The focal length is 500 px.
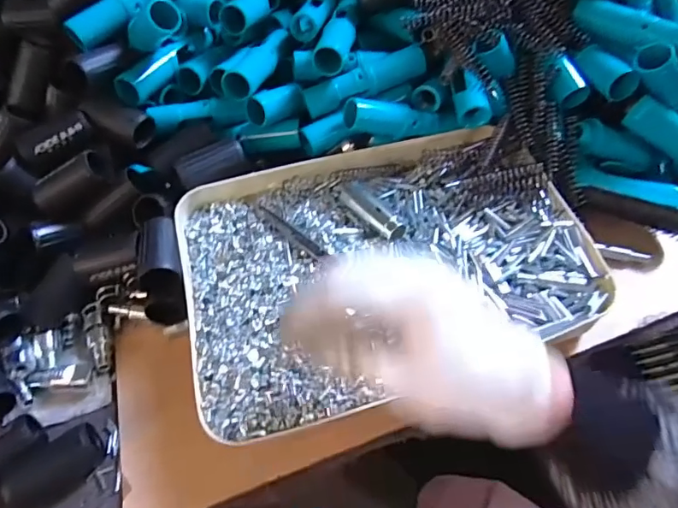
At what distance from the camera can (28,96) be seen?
446 millimetres

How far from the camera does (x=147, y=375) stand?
17.05 inches

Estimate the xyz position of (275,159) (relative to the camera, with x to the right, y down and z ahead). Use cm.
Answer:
(-6.9, -10.4, 53.2)

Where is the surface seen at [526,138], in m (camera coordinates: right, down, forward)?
(0.172, -0.107, 0.450)

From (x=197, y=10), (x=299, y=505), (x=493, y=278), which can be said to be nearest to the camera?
(x=493, y=278)

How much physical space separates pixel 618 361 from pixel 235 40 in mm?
556

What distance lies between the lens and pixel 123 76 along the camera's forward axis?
17.27 inches

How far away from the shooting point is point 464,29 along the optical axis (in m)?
0.429

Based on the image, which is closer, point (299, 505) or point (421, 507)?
point (421, 507)

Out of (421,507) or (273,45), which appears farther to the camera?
(421,507)

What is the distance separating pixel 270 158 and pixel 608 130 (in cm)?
33.3

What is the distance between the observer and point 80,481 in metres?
0.383

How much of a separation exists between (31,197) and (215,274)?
177 mm

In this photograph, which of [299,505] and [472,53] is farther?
[299,505]

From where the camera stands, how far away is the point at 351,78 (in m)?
0.457

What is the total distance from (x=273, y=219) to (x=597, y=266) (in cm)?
27.0

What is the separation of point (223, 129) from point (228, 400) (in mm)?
262

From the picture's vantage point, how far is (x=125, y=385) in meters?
0.426

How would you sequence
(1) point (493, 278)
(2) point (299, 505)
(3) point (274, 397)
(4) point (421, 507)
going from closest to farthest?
(3) point (274, 397) → (1) point (493, 278) → (4) point (421, 507) → (2) point (299, 505)

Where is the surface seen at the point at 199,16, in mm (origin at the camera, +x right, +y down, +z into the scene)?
(-146, -249, 497)

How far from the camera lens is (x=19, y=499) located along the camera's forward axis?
36.2cm

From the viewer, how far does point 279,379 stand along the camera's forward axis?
0.362 metres

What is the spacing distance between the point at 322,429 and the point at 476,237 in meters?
0.200
